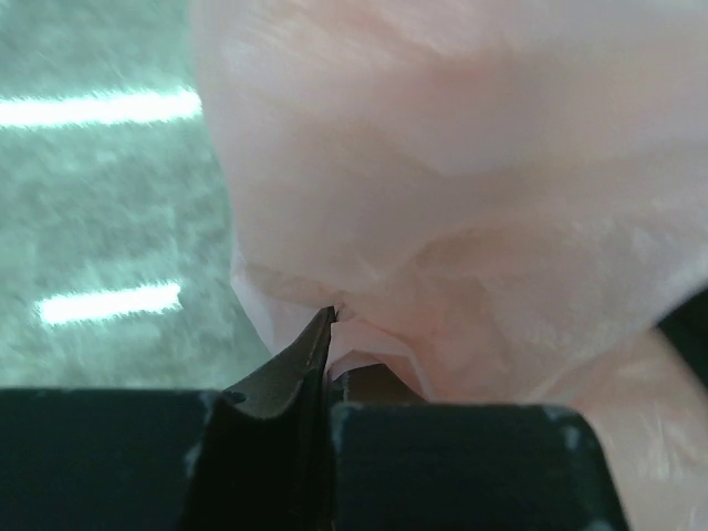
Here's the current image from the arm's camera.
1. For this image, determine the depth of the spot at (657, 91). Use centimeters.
16.5
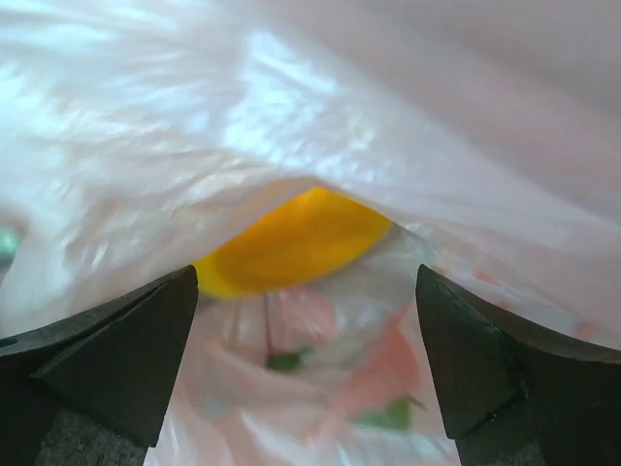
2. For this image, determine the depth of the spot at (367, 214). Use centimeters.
18.5
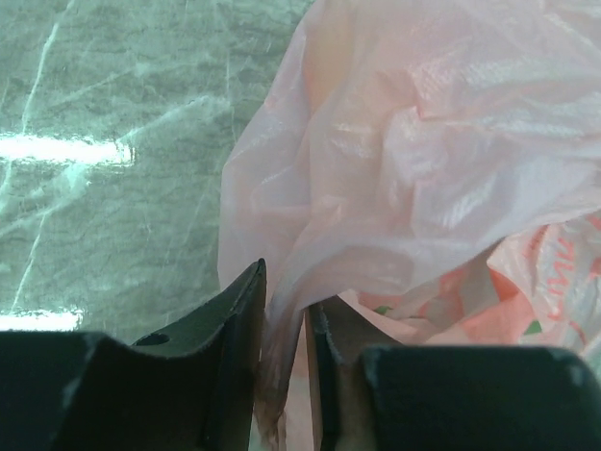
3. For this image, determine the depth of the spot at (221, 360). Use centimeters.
7.3
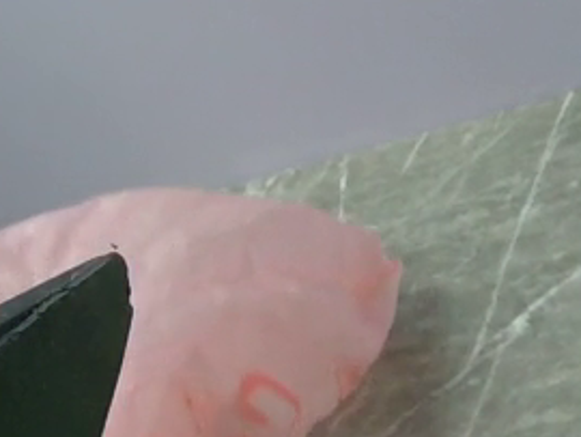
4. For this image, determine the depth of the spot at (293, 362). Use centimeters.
57.3
